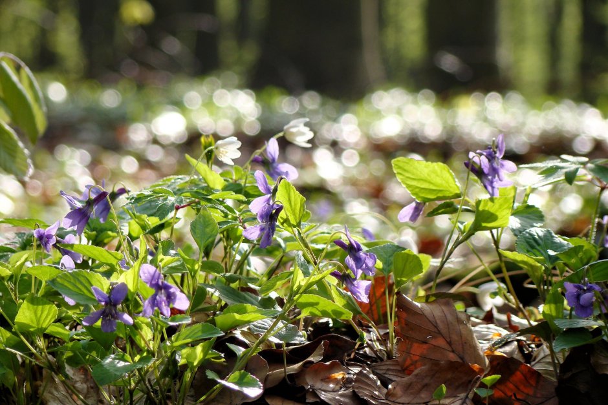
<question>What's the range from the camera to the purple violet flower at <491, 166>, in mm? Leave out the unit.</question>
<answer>419</answer>
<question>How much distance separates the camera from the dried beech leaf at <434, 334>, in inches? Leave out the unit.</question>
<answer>15.9</answer>
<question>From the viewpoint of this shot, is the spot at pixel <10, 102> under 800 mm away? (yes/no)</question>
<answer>Yes.</answer>
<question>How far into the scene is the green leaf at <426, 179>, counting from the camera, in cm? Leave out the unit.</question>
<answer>41.8</answer>
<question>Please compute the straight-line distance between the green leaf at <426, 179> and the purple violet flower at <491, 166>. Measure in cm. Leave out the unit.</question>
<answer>2.7</answer>
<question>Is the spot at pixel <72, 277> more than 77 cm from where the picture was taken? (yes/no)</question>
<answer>No.</answer>
